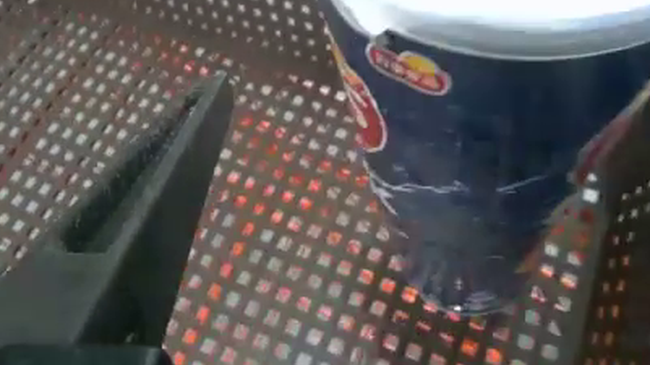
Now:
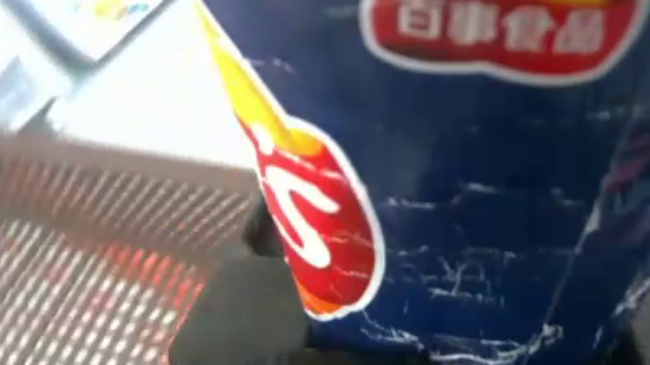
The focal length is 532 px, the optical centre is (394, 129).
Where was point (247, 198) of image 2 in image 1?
out of view
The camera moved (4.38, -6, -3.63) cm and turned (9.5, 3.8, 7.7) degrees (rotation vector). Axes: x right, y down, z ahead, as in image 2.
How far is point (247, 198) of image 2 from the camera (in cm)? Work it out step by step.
In image 1: out of view, so can't triangulate
Depth by eye ≈ 29.4 cm
